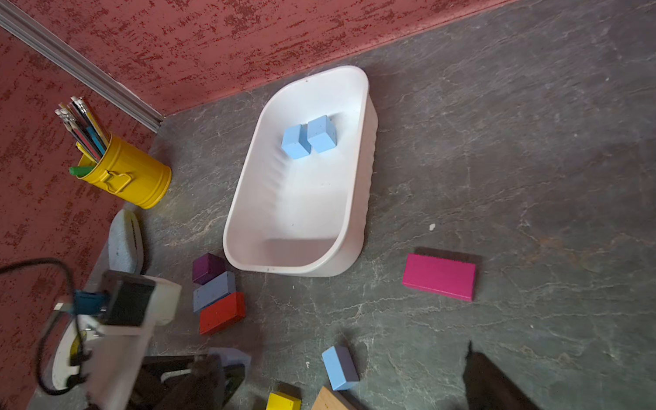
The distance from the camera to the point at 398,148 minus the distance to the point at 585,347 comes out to 6 inches.
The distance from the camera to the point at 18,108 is 23 inches.
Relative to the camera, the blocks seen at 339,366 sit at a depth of 10 inches.
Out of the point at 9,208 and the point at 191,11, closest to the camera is the point at 191,11.
